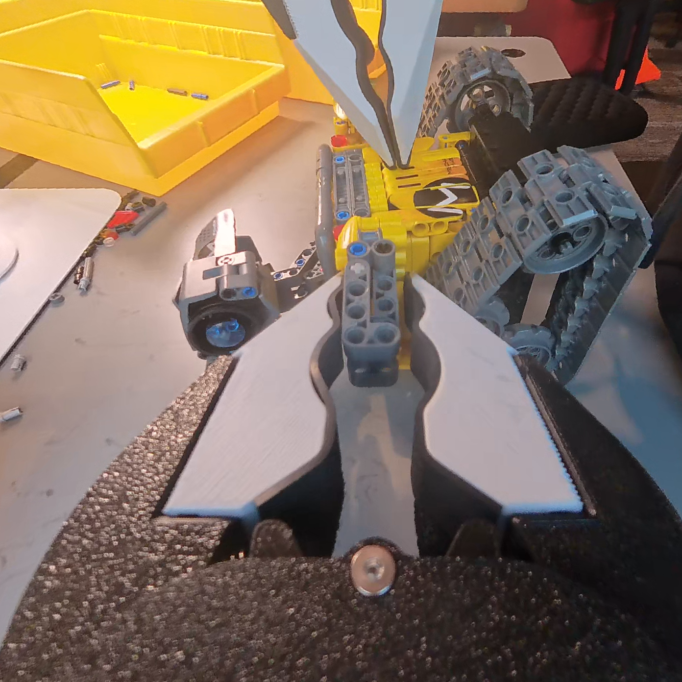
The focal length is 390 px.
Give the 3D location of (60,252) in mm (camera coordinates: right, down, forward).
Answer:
(-213, -70, 330)

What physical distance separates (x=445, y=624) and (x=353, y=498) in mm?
151

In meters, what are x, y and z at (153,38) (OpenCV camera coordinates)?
(-0.218, -0.360, 0.478)

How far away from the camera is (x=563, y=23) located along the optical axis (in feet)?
2.705

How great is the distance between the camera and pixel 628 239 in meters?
0.118

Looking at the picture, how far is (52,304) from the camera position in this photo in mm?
299

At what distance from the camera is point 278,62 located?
1.364ft

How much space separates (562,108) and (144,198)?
1.369 feet

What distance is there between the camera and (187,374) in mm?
249

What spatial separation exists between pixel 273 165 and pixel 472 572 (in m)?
0.406

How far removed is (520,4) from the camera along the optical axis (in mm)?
545

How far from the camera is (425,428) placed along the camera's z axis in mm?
77

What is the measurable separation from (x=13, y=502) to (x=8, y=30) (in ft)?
1.691

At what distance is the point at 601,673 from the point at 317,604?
0.108 ft

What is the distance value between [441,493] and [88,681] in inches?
2.04

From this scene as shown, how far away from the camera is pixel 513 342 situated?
0.527 feet

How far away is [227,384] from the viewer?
3.60 inches

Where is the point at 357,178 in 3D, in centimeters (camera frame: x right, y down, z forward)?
(0.9, -7.9, 18.7)
